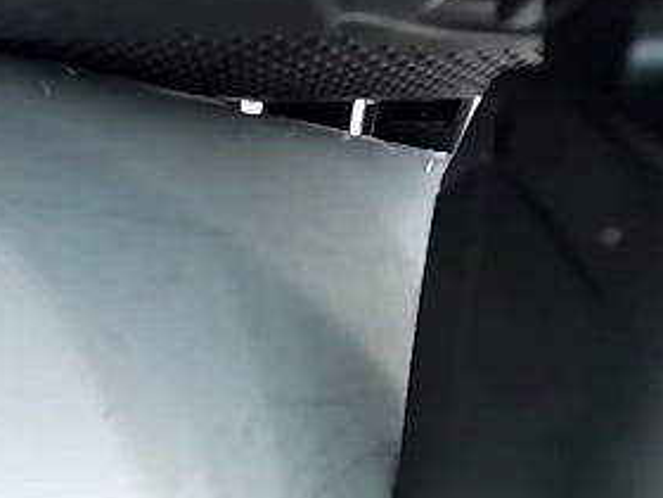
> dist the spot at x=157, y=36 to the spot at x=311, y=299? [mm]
Roughly 31 millimetres in a straight line.
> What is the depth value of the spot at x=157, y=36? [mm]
66 millimetres or so.
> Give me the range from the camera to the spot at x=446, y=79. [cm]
I'd estimate 7.6 centimetres.
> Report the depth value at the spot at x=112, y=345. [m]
The camera is 0.065 metres from the spot at x=112, y=345.
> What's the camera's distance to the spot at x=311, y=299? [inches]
3.0 inches, roughly.
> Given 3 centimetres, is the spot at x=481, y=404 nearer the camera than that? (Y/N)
N.
